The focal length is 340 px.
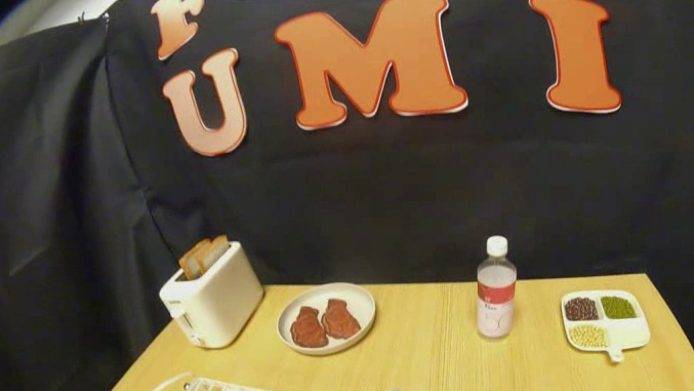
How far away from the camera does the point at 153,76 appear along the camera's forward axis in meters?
0.791

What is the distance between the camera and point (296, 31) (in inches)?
24.16

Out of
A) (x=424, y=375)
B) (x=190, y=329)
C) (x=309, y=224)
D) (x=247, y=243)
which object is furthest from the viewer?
(x=247, y=243)

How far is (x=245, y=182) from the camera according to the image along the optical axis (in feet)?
2.707

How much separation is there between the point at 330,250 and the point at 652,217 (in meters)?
0.747

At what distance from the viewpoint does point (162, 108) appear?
32.27 inches

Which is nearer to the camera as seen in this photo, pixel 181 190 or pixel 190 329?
pixel 190 329

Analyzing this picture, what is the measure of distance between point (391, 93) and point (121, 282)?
3.126 feet

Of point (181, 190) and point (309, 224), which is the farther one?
point (181, 190)

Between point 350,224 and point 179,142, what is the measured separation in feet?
1.788

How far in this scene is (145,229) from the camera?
923 millimetres

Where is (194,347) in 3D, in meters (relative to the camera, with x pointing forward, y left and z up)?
(0.581, 0.331, -0.338)

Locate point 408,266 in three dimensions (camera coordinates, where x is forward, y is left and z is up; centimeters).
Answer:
(73.8, -14.0, -18.2)

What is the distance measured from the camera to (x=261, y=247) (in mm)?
900

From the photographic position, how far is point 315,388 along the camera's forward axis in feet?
1.408

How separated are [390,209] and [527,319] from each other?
1.223ft

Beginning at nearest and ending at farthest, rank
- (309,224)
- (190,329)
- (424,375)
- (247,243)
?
(424,375) → (190,329) → (309,224) → (247,243)

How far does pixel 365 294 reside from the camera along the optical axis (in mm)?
616

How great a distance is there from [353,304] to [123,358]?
82.1cm

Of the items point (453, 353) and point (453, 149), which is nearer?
point (453, 353)

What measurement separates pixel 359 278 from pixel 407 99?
496mm

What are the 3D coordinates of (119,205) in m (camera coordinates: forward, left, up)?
(0.867, 0.699, 0.014)

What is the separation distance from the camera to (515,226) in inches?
24.03
